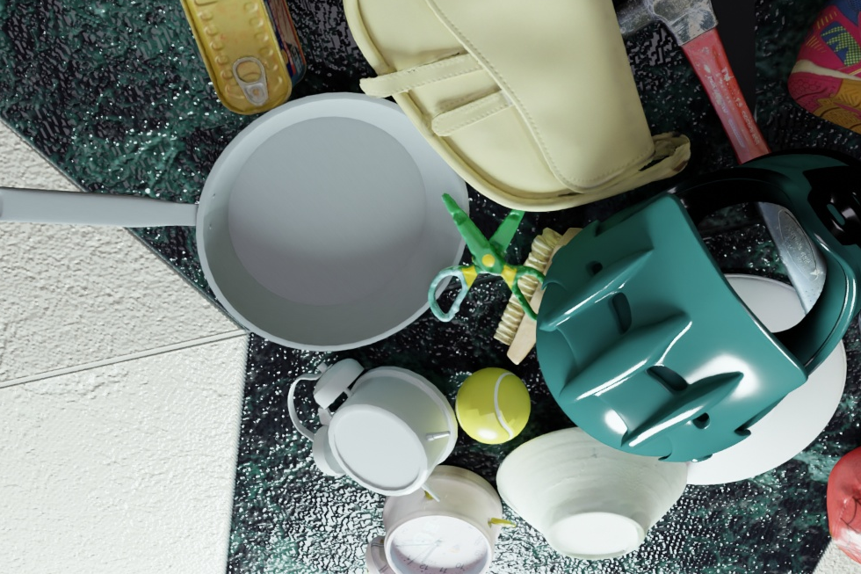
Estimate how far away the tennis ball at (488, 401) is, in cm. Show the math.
Endpoints: (493, 367), (493, 444)
Real size ≈ 6.7 cm
Size in the image = 444 − 367 = 77 px
Focal length ≈ 810 px
Depth = focal length × real size ÷ size in the image = 810 × 6.7 ÷ 77 = 70.5 cm
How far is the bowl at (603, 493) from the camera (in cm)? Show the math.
Endpoints: (496, 482), (686, 482)
Real size ≈ 17.1 cm
Size in the image = 686 − 496 = 190 px
Depth = focal length × real size ÷ size in the image = 810 × 17.1 ÷ 190 = 72.9 cm
